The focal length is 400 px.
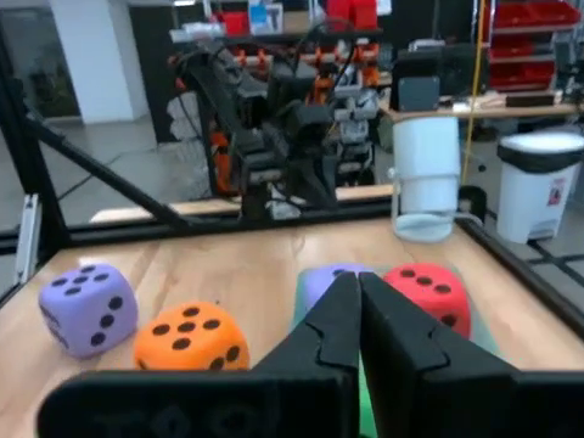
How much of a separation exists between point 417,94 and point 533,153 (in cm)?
68.9

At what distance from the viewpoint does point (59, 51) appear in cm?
510.1

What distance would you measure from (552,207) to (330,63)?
145.4cm

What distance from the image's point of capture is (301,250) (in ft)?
2.17

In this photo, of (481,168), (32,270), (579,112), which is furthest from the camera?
(481,168)

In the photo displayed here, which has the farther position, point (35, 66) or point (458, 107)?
point (35, 66)

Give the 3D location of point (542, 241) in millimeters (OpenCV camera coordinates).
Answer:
(1457, 131, 2195)

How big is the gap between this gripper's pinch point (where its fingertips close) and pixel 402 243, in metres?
0.56

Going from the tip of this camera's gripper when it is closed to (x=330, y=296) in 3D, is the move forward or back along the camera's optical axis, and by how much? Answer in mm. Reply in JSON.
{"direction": "back", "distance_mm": 21}

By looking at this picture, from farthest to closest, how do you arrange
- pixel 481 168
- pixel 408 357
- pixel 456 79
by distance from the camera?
pixel 481 168
pixel 456 79
pixel 408 357

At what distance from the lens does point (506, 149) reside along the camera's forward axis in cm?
208.8

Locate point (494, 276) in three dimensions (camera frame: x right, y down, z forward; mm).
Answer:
(286, 82, 537)

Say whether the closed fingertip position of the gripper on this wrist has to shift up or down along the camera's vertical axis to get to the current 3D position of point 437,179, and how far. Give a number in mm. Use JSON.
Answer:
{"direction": "up", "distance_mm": 82}

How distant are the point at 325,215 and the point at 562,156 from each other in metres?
1.83

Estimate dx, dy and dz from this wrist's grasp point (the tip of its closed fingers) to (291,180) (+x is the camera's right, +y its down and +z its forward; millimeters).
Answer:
(-18, -71, 431)

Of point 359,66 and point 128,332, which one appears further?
point 359,66

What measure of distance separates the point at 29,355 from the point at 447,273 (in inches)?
19.15

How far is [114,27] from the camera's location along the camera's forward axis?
481.3 centimetres

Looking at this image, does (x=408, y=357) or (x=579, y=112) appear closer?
(x=408, y=357)

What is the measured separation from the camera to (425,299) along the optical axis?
374 mm

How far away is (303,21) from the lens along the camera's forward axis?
213.2 cm

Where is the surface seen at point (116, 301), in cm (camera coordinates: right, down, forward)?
(-20.1, 9.4, 46.6)

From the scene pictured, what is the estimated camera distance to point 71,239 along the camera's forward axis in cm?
73.9

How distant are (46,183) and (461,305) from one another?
0.68 metres

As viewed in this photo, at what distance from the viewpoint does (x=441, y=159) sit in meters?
0.60

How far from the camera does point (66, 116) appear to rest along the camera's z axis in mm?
5414

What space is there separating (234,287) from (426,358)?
529 millimetres
